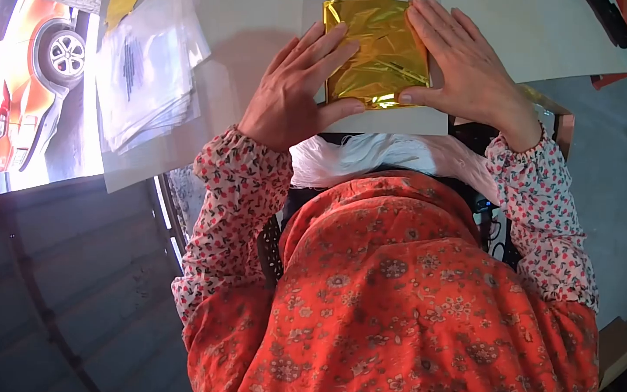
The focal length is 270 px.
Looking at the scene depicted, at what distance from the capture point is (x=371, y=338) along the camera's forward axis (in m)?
0.21

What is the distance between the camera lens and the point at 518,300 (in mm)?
185

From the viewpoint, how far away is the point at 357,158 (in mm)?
475

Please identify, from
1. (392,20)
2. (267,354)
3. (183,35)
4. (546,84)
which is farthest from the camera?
(546,84)

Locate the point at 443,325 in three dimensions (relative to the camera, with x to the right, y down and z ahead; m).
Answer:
(0.112, 0.119, 0.198)

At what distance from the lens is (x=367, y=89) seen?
10.50 inches

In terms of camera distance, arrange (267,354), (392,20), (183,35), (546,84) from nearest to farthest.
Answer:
(267,354), (392,20), (183,35), (546,84)

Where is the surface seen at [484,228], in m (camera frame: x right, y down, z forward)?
(0.392, 0.082, 0.527)

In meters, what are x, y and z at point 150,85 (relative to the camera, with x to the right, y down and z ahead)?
(-0.250, -0.158, 0.324)

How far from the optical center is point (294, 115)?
0.24 metres

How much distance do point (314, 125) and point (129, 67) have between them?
347mm

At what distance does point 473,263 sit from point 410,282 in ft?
0.23

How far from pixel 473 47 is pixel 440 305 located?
0.26 meters

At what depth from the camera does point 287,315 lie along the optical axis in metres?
0.24

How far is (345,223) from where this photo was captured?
0.34 meters

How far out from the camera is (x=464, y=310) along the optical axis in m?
0.20

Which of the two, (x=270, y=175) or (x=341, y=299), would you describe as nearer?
(x=341, y=299)

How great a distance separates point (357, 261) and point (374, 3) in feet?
0.96

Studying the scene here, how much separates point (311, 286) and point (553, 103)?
1.19 meters

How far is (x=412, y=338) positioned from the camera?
19.4 centimetres

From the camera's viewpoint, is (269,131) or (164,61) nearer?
(269,131)

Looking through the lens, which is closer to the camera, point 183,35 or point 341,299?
point 341,299

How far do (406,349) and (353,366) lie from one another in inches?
1.77
